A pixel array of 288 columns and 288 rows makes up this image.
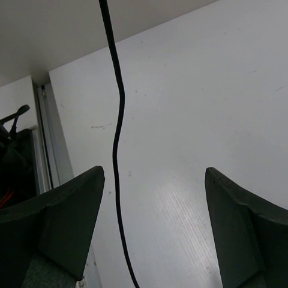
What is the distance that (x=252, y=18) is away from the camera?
0.536 meters

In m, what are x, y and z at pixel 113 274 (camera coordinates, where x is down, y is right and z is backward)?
(0.155, -0.036, -0.283)

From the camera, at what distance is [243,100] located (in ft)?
1.294

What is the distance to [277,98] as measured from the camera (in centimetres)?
37.9

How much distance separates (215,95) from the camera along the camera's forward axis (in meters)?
0.418

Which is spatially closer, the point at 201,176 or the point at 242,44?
the point at 201,176

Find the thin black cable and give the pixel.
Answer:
[116,138]

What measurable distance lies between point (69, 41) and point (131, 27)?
0.506 feet

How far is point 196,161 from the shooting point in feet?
1.138

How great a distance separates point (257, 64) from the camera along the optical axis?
440 mm

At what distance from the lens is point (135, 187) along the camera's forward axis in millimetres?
345

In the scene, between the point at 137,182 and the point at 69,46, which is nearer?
the point at 137,182

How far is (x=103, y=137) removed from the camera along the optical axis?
42.3 centimetres

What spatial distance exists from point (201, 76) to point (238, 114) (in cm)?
12.2

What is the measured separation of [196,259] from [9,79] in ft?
1.867

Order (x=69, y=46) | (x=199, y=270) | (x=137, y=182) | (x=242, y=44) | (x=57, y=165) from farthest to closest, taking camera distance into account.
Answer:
(x=69, y=46) > (x=242, y=44) > (x=57, y=165) > (x=137, y=182) > (x=199, y=270)

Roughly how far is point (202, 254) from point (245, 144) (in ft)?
0.552

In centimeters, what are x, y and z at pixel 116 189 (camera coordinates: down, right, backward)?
(6.7, -4.0, -34.9)
